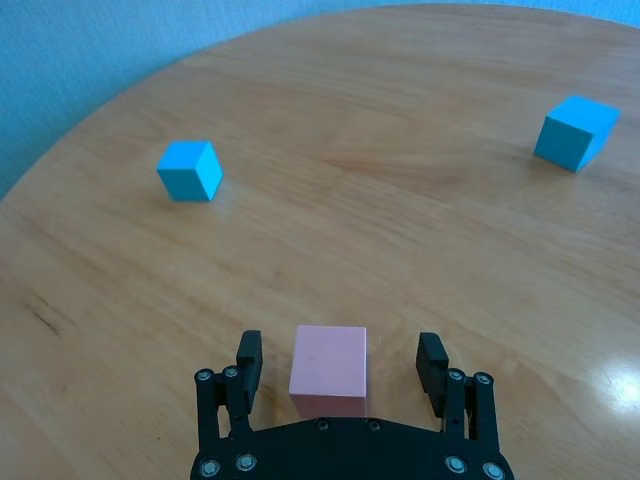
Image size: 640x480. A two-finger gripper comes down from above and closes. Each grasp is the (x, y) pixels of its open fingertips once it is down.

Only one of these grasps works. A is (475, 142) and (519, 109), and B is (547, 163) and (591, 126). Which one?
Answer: B

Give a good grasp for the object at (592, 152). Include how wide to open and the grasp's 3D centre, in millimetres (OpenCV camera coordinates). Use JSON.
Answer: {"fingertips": [[508, 132], [624, 173]], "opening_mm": 73, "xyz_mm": [160, -60, 253]}

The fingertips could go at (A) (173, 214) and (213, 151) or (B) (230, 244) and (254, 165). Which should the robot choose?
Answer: A

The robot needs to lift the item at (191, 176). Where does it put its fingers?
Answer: [[189, 217], [222, 148]]

